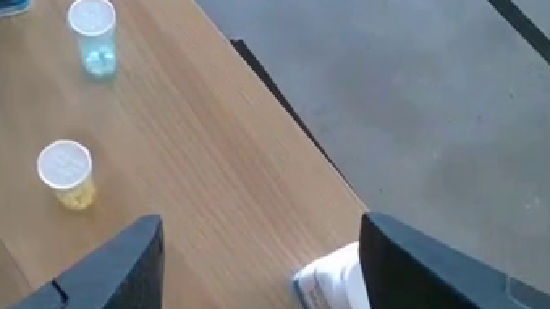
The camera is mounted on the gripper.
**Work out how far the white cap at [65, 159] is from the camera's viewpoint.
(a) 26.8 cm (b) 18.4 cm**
(a) 26.8 cm

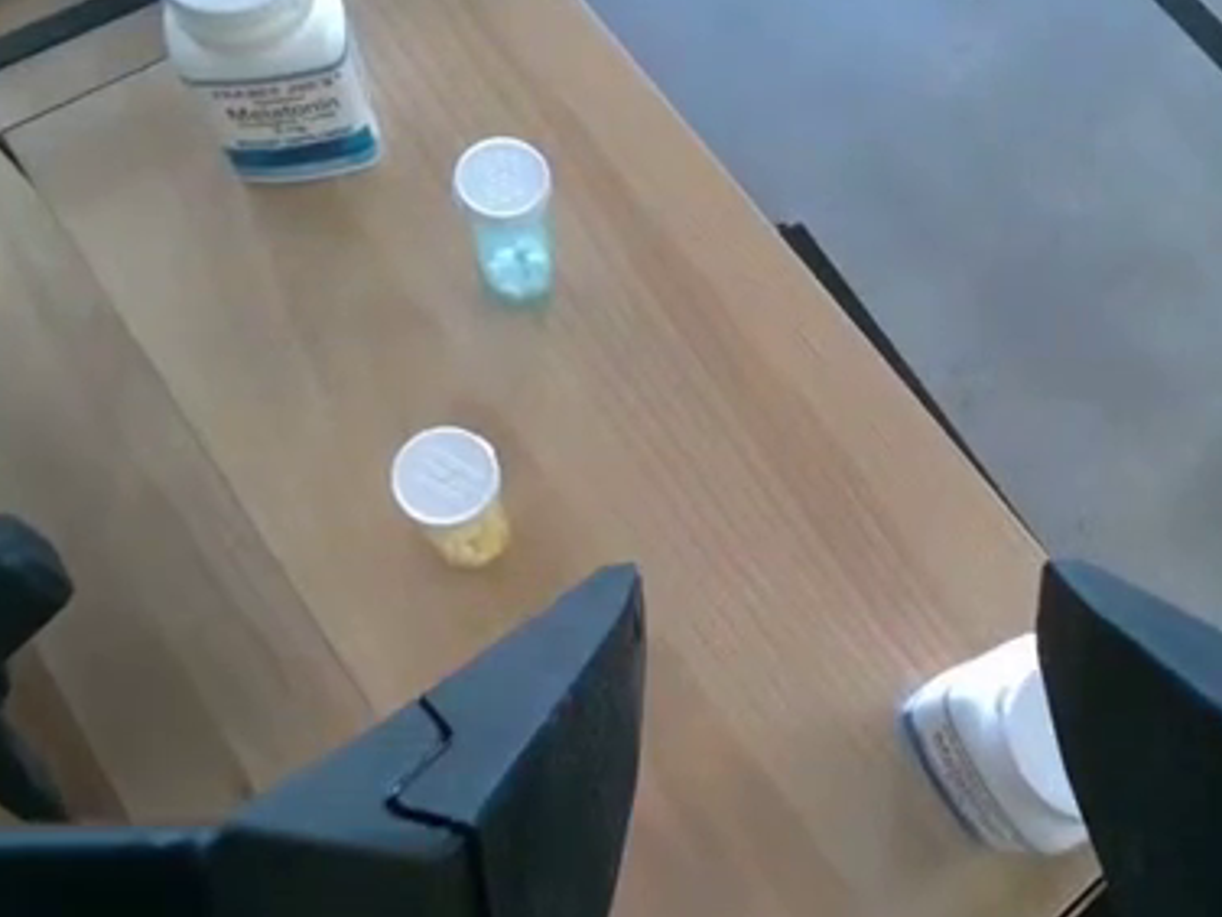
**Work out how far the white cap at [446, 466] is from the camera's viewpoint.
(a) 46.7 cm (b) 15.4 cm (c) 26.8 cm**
(c) 26.8 cm

